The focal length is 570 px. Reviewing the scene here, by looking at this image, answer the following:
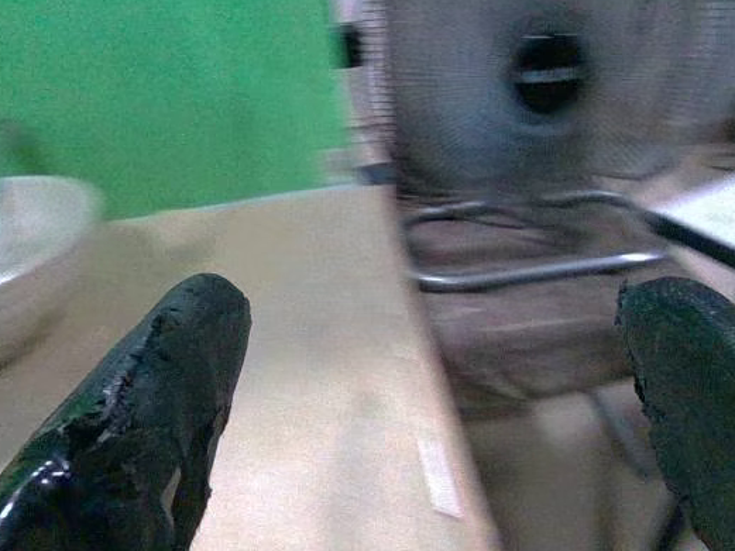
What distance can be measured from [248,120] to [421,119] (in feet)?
1.081

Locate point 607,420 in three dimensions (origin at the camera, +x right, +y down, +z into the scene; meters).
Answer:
(0.402, 0.243, 0.960)

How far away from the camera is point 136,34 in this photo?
367mm

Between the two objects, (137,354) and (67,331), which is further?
(67,331)

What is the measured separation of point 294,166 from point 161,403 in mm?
369

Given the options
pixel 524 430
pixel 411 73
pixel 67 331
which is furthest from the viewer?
pixel 524 430

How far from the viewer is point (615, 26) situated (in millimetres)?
601

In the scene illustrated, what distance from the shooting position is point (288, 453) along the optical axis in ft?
0.766

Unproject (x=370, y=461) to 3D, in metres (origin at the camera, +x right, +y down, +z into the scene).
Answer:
(0.001, 0.071, 0.225)

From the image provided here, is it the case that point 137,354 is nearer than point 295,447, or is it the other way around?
point 137,354

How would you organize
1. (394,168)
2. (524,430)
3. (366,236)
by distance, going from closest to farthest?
(366,236) < (394,168) < (524,430)

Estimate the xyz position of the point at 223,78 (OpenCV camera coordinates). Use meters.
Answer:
(-0.096, -0.132, 0.386)

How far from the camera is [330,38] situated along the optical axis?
380 mm

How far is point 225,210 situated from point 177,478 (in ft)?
1.204

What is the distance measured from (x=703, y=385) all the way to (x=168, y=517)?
6.9 centimetres

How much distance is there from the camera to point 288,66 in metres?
0.387

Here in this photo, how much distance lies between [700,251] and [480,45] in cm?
36.7

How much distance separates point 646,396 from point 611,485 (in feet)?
3.001

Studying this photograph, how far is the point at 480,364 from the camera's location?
69.9cm

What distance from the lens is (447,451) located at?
226 millimetres

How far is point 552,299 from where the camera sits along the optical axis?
73.1 cm

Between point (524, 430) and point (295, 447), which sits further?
point (524, 430)

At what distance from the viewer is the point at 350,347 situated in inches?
11.12
